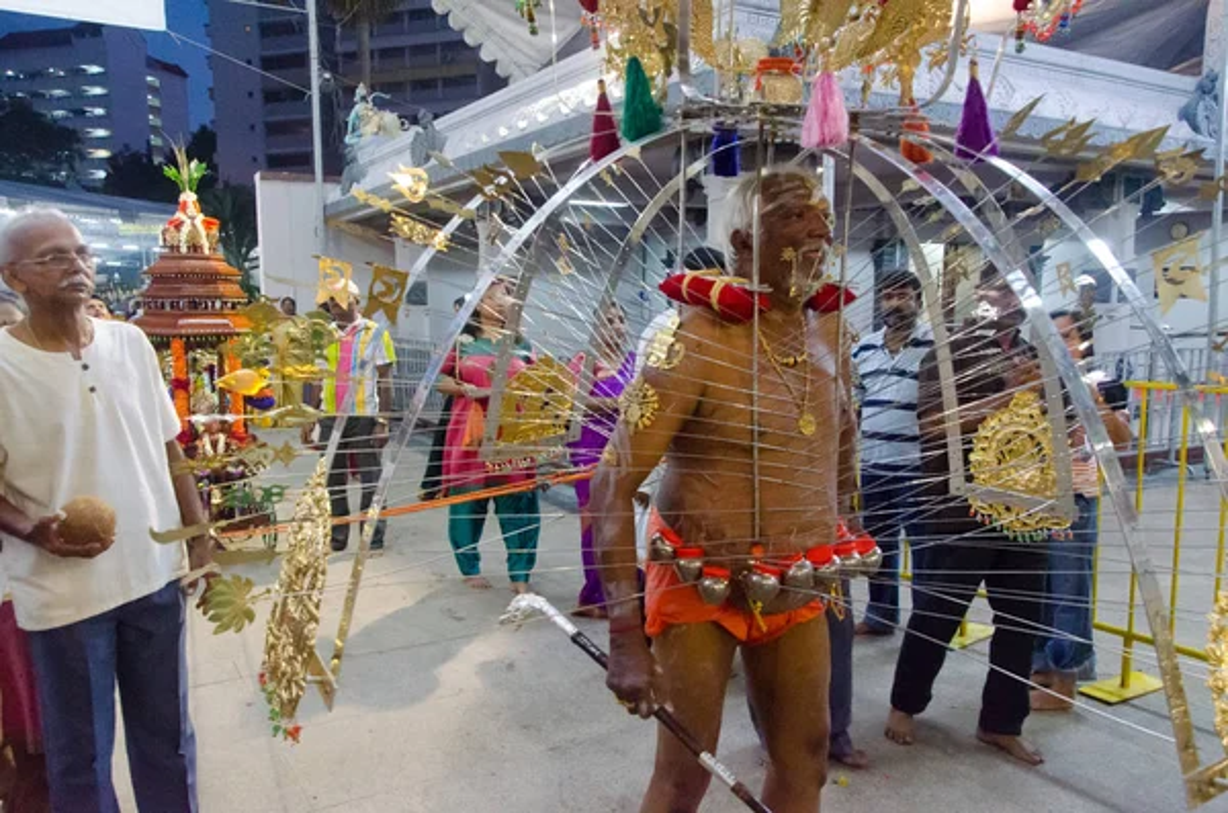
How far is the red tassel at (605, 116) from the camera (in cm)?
187.1
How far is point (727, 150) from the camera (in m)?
2.12
